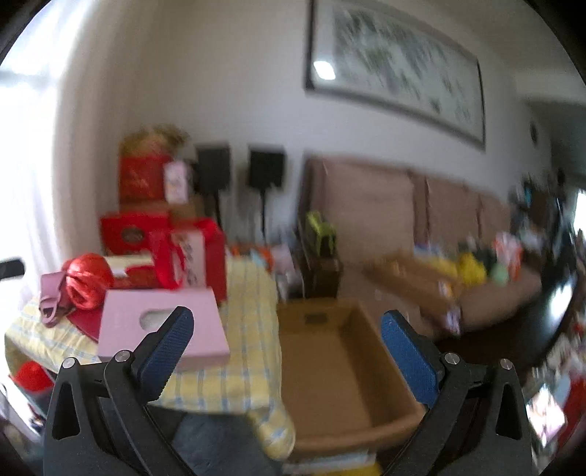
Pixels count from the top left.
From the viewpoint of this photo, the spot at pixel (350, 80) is 1060 millimeters away.
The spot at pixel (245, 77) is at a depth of 992 millimeters.
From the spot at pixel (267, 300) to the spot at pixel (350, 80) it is 1327 millimeters.
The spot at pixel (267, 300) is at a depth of 409 millimeters.
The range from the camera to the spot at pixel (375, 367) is 437 millimeters.
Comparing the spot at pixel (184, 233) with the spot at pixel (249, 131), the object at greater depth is the spot at pixel (249, 131).
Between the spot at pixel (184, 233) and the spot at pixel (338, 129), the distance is 1162 millimeters.
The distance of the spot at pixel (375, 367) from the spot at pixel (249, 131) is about 1205 millimeters.
